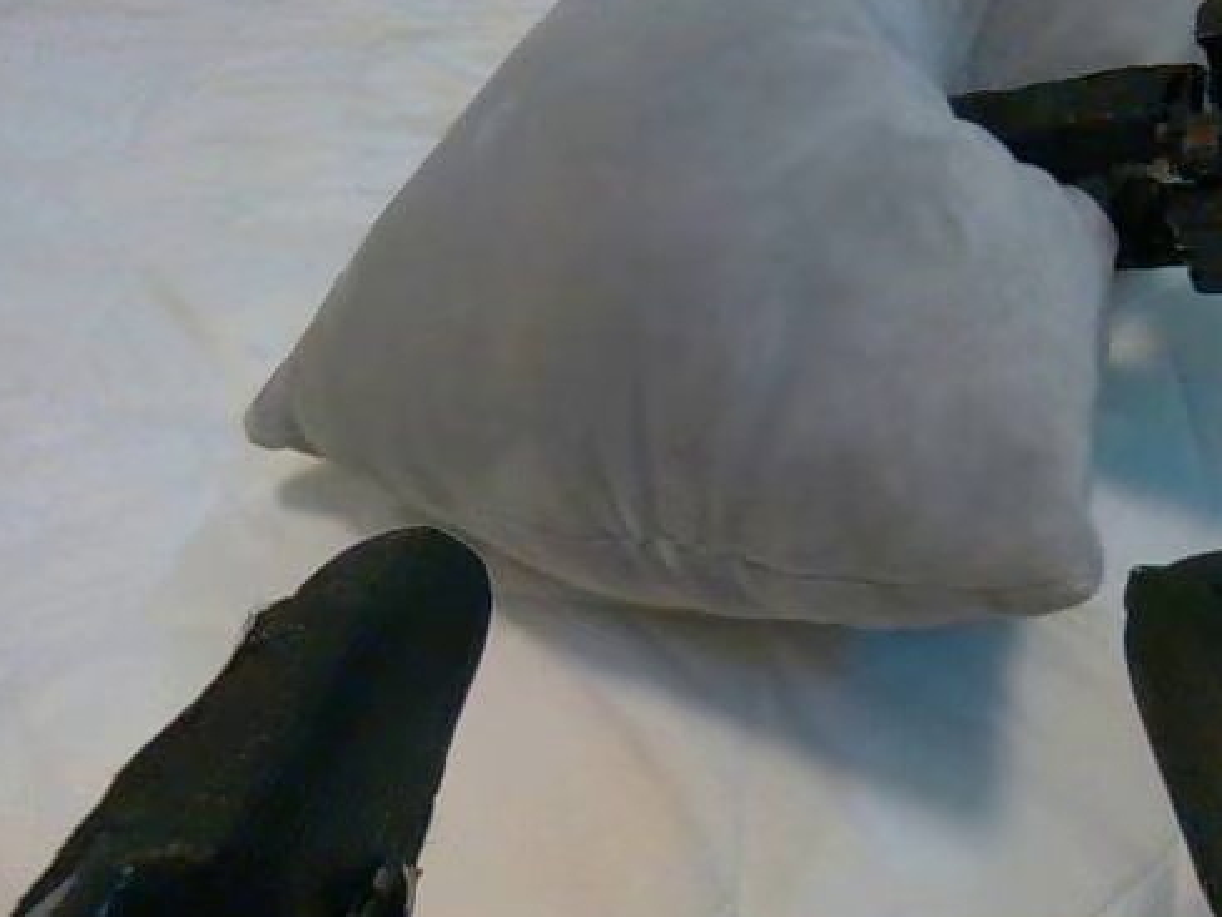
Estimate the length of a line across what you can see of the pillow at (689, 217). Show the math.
Actual size: about 17.3 cm
Edges: (417, 172), (1106, 286)
Size in pixels = sqrt((1106 - 417)^2 + (286 - 172)^2) = 698 px
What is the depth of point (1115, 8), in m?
0.263
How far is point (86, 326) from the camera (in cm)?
42.4
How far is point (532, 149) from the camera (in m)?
0.242
